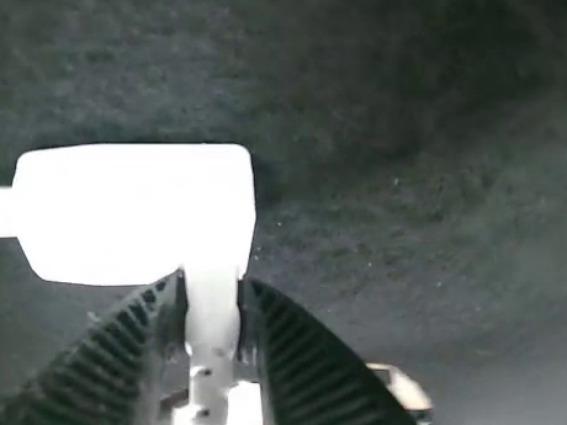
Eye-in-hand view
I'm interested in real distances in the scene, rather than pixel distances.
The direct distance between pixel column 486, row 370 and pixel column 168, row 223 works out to 0.175 m.
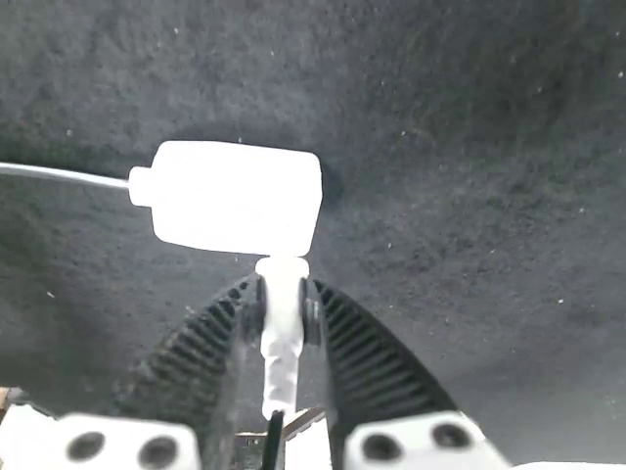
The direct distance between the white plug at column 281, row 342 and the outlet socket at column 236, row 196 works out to 0.044 m.
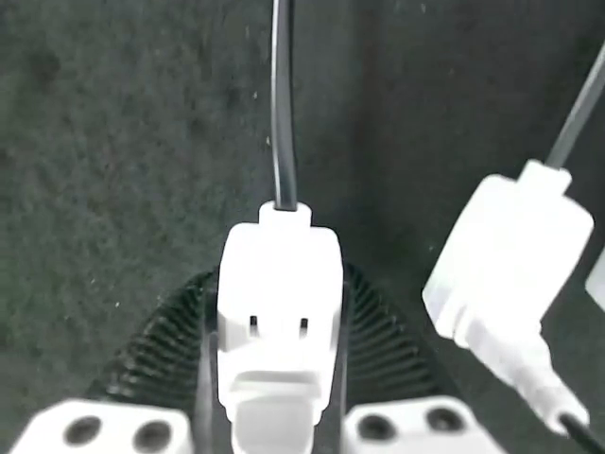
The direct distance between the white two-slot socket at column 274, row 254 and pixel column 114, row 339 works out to 0.096 m.
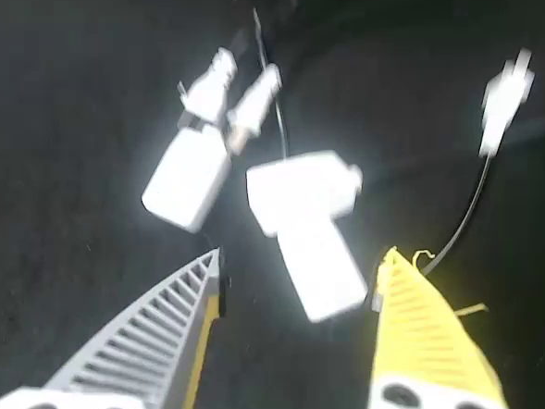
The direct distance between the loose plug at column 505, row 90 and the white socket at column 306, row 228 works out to 0.135 m.
